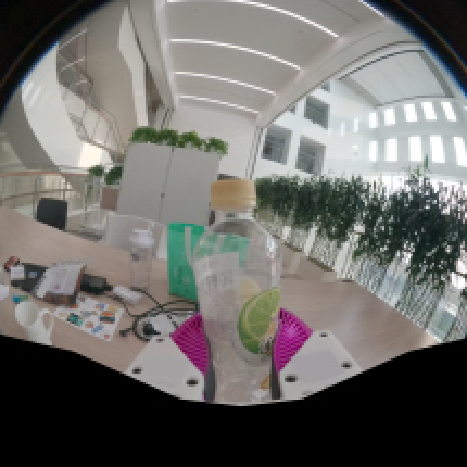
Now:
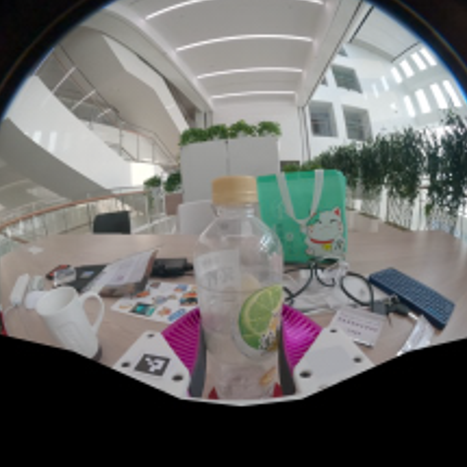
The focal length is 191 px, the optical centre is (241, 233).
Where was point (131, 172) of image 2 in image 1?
[81, 152]
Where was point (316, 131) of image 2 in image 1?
[266, 153]
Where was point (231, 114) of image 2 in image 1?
[190, 117]
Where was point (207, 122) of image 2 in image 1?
[166, 119]
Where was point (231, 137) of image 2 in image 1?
[178, 146]
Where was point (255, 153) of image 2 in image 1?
[196, 166]
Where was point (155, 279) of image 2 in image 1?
[82, 293]
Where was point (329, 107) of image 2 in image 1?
[287, 134]
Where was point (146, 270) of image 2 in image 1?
[76, 284]
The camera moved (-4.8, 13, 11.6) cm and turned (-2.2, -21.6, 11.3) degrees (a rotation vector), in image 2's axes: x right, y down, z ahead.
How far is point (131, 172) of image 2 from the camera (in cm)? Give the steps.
In image 1: (81, 152)
Lens distortion: too large to triangulate
Depth ≈ 429.7 cm
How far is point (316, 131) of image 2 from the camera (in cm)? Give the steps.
In image 1: (266, 153)
Lens distortion: too large to triangulate
Depth ≈ 604.4 cm
